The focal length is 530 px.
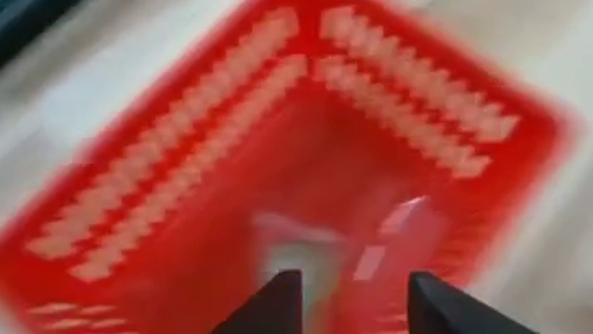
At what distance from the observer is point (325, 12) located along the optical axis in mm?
196

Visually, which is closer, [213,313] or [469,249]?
[469,249]

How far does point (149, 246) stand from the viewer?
0.657 feet

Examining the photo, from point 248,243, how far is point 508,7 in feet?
0.536

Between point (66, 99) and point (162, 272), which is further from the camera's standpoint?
point (66, 99)

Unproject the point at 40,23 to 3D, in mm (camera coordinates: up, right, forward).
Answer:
(65, -116, 247)

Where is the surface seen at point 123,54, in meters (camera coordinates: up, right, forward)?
(0.050, -0.078, 0.246)

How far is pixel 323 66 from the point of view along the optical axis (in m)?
0.215

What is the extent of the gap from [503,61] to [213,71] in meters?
0.132

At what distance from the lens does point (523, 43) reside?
9.49 inches

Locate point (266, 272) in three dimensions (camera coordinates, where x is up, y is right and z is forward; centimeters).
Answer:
(-4.0, -1.1, 19.7)

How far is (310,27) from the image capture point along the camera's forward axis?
0.665 ft

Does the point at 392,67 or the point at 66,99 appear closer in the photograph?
the point at 392,67

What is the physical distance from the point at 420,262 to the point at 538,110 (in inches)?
2.77

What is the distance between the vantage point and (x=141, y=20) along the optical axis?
0.253 meters

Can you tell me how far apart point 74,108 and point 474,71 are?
167 mm

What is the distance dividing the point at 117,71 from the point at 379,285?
14.9 cm

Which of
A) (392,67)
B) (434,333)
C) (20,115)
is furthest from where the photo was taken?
(20,115)

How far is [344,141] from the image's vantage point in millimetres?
219

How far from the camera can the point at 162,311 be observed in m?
0.194

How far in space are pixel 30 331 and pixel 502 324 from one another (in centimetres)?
12.3

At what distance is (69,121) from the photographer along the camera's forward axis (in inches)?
9.15

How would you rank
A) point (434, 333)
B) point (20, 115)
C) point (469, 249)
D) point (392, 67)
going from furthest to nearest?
point (20, 115), point (392, 67), point (469, 249), point (434, 333)
